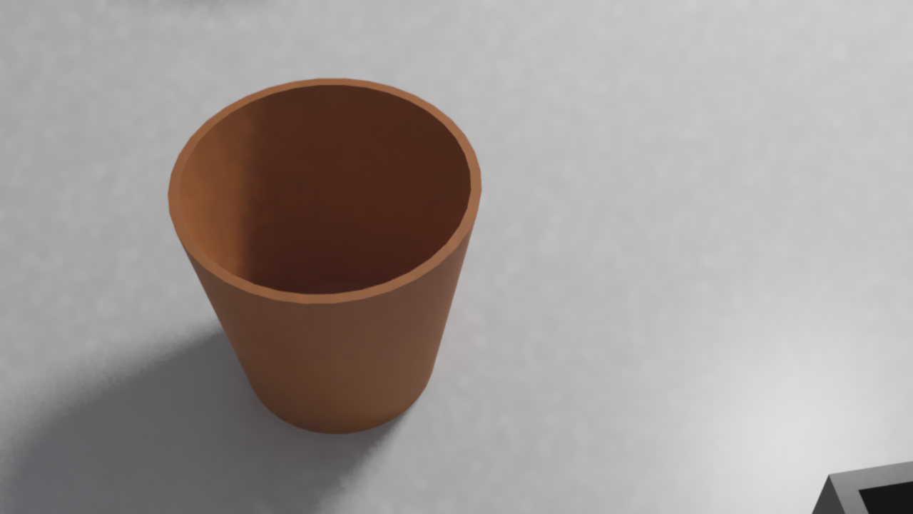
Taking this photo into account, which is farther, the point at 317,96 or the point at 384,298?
the point at 317,96

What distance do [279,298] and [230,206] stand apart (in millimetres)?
68

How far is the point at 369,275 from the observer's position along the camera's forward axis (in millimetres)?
435

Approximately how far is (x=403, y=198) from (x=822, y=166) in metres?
0.169

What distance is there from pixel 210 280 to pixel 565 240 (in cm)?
15.1

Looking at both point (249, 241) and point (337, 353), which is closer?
point (337, 353)

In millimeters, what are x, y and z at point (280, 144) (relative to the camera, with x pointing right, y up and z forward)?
(-53, 34, 398)

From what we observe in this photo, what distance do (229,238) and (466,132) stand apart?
4.96 inches

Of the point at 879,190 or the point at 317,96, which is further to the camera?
the point at 879,190

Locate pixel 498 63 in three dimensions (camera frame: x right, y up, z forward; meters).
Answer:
(0.016, 0.076, 0.518)

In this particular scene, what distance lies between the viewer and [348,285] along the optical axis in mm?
438

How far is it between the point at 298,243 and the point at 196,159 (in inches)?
2.36

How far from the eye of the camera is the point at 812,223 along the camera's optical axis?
0.464 metres

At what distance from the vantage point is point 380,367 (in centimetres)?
37.3

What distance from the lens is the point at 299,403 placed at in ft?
1.276

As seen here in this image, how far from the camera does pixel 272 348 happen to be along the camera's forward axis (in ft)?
1.186

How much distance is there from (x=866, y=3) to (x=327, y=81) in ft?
0.871

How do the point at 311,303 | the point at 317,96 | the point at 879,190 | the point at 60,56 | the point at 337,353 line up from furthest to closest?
the point at 60,56, the point at 879,190, the point at 317,96, the point at 337,353, the point at 311,303

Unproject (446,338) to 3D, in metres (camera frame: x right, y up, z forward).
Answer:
(-0.003, -0.026, 0.429)

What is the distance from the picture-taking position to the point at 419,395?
41.1 centimetres

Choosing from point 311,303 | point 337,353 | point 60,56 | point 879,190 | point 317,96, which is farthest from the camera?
point 60,56

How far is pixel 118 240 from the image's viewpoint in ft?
1.491

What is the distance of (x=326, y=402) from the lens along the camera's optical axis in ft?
1.262
